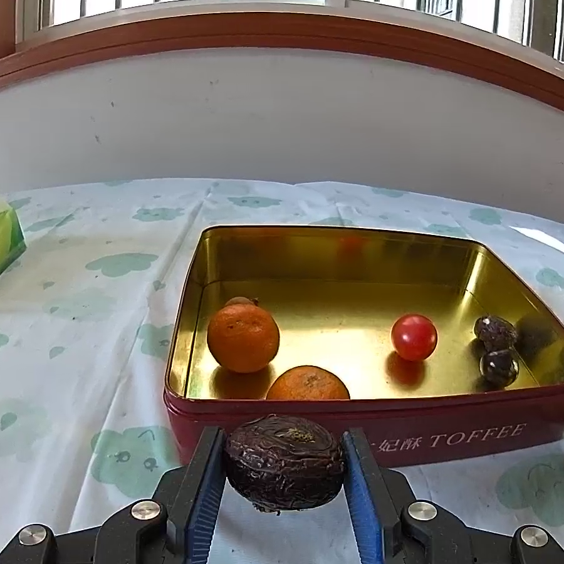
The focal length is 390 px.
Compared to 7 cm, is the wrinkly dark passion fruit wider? no
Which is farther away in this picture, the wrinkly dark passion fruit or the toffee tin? The toffee tin is the more distant one.
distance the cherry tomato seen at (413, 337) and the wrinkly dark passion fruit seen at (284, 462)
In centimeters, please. Straight line: 16 cm.
